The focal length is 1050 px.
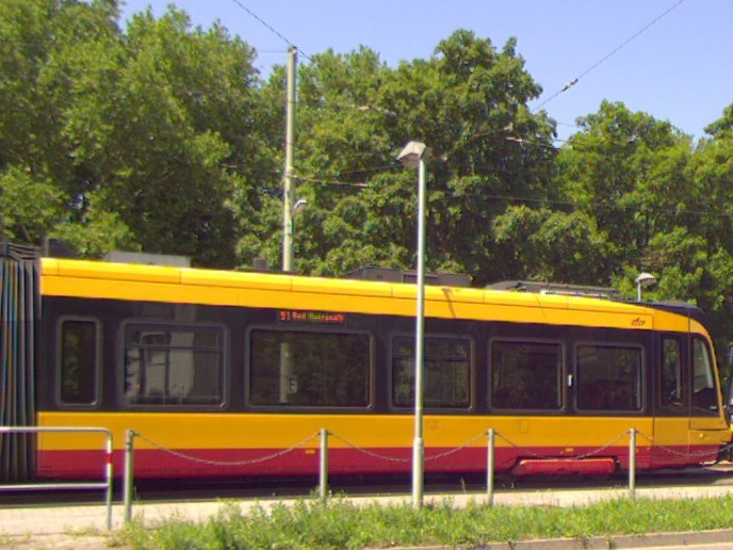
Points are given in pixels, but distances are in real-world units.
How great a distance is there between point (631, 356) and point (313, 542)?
10352 mm

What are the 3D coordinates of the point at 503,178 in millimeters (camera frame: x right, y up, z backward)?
(6676, 4466, -50903)

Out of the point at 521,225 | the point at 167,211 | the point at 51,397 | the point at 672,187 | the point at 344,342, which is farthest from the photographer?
the point at 167,211

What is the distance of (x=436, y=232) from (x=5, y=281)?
34.9 metres

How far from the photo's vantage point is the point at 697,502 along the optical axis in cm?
1209

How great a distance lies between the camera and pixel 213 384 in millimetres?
16877

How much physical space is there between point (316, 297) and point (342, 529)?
276 inches

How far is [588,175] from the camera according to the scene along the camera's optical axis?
157 ft

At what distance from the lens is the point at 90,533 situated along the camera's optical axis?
10295mm

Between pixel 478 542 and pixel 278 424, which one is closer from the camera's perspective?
pixel 478 542

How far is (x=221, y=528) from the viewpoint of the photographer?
10221mm

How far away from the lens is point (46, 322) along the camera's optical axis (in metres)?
16.0

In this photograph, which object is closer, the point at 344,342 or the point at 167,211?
the point at 344,342

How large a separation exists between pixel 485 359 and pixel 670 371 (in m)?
4.00

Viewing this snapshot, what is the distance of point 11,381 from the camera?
15.9 metres

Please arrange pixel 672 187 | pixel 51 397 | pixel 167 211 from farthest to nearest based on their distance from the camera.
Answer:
pixel 167 211, pixel 672 187, pixel 51 397

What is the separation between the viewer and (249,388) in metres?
16.8

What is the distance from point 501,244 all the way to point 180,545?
3614 centimetres

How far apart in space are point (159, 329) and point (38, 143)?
4248cm

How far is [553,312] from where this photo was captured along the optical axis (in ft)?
61.1

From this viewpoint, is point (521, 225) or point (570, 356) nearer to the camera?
point (570, 356)

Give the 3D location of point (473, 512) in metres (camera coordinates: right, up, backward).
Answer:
(1.14, -2.45, -11.16)

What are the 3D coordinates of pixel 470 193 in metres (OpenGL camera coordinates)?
(4.90, 3.61, -49.08)
